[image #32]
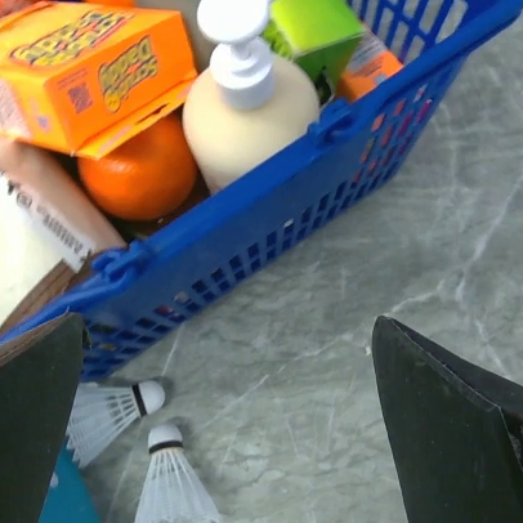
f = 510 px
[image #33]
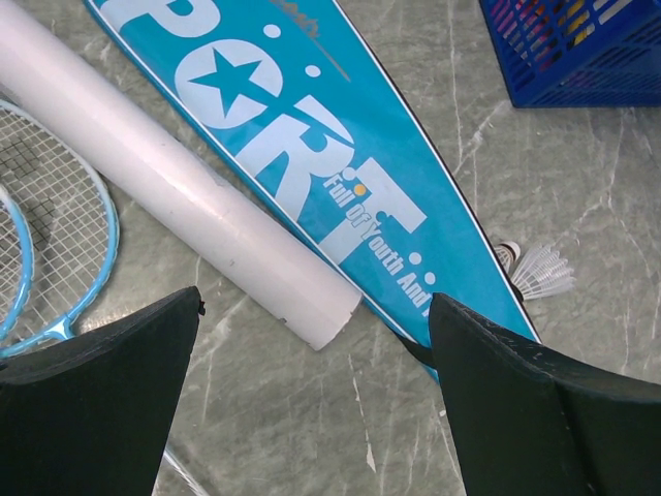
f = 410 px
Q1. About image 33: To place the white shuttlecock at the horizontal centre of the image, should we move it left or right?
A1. left

